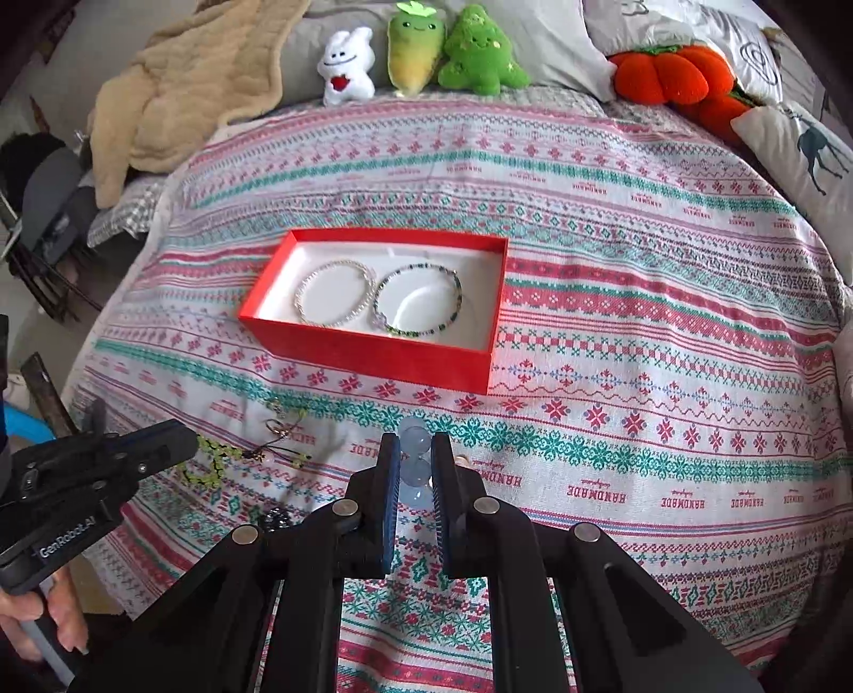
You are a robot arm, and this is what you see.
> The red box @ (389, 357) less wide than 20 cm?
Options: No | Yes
Yes
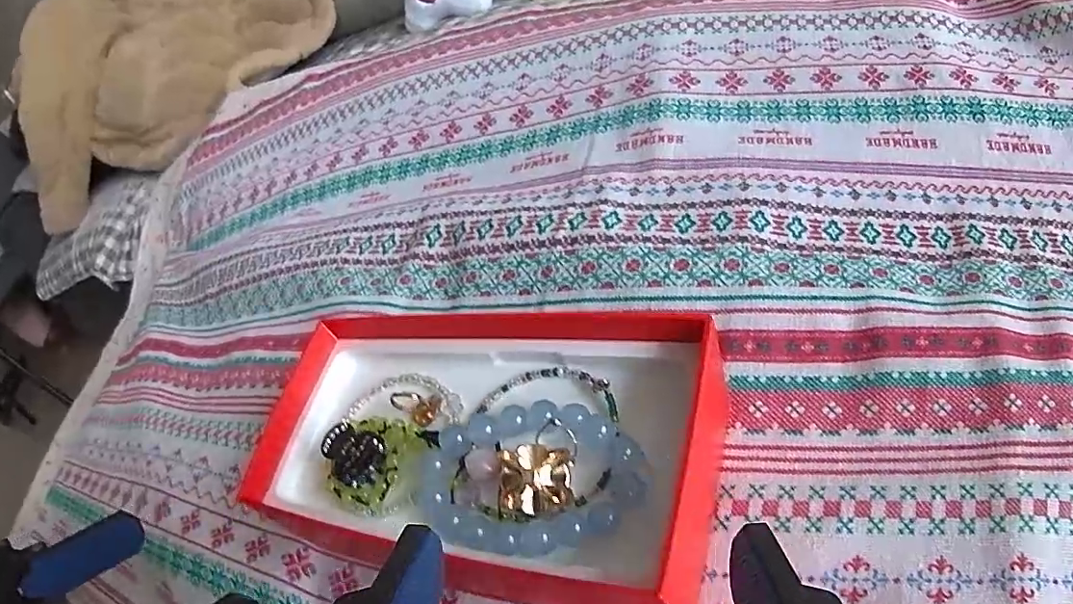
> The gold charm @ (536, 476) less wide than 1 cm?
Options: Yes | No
No
